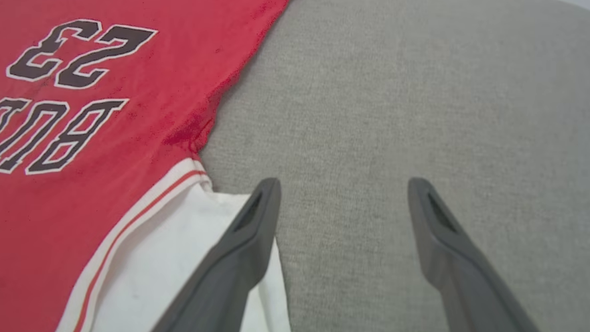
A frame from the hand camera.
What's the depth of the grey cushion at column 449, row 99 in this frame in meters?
0.238 metres

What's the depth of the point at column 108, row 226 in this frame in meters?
0.203 metres

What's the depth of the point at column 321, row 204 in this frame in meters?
0.198 metres

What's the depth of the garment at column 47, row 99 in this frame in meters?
0.261 metres

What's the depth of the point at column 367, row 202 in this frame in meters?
0.196 metres

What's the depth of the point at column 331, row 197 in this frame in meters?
0.200 metres

